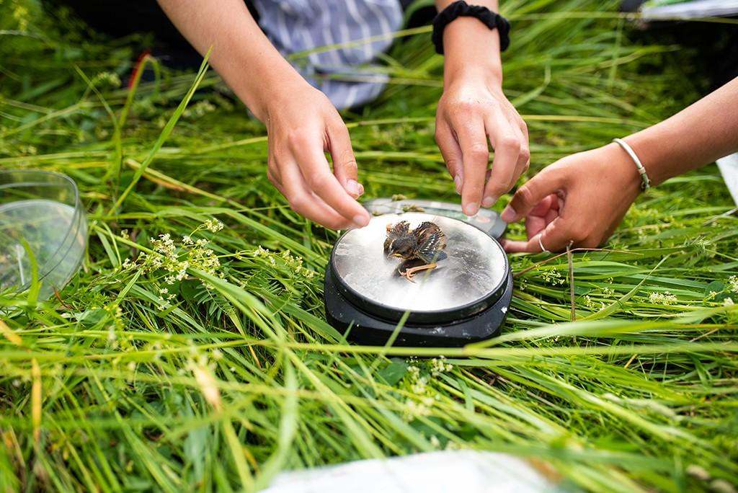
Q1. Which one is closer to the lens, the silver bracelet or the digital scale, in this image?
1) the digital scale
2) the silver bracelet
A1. 1

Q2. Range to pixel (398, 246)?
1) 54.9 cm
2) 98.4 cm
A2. 1

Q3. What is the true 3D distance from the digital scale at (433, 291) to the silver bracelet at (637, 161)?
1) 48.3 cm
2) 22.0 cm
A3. 2

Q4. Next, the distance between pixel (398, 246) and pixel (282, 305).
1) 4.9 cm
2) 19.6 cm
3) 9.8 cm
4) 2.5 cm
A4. 3

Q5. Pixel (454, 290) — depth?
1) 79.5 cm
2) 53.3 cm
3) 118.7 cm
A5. 2

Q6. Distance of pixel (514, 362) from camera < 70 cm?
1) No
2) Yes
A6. 2

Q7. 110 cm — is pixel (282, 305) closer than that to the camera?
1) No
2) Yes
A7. 2

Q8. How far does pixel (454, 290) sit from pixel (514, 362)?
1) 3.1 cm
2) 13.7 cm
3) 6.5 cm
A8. 3

